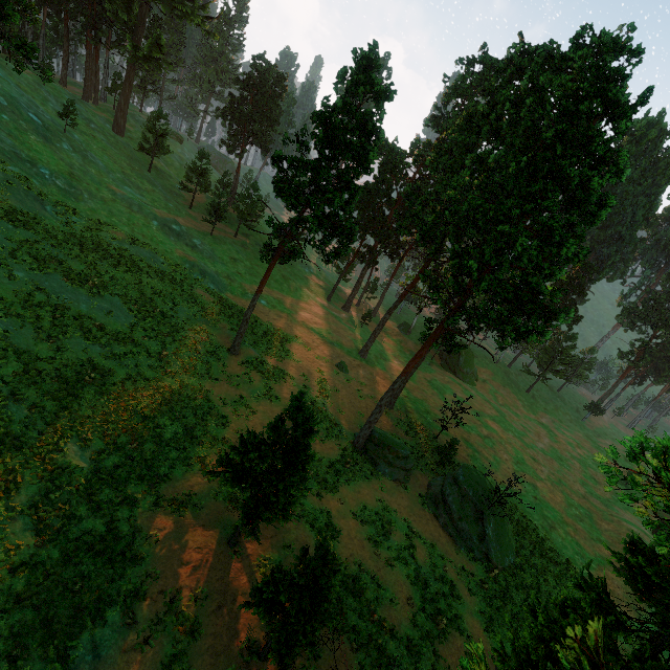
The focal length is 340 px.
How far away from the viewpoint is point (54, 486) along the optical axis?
14258 mm

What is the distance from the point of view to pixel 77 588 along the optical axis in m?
12.2

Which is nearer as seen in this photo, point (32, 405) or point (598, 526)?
point (32, 405)

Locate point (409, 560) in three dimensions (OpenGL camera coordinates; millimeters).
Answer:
(4769, -14374, -21344)

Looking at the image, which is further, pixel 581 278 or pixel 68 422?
pixel 581 278

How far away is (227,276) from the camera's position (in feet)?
137

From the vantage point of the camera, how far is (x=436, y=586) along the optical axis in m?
20.6

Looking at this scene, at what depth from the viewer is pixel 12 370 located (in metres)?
16.7

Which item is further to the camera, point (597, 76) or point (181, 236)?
point (181, 236)

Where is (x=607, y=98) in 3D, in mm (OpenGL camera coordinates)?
(14806, 12817, -18188)

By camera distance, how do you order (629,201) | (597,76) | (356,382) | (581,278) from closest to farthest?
(597,76) → (356,382) → (581,278) → (629,201)

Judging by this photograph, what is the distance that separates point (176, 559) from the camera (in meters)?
14.9

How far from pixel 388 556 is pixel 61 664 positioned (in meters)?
15.9

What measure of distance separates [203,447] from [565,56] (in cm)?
3799

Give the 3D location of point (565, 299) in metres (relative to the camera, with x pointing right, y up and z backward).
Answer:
(41.60, 6.32, -60.38)

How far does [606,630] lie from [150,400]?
23160 mm

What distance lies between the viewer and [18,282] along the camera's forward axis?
67.0 feet

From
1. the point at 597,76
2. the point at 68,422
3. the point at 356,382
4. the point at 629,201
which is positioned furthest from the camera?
the point at 629,201

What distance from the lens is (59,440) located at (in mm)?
15742

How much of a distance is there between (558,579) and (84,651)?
31479 millimetres

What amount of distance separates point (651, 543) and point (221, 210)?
48960 mm

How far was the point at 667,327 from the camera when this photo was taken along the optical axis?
59.4 metres

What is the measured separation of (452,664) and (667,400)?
96.6 metres
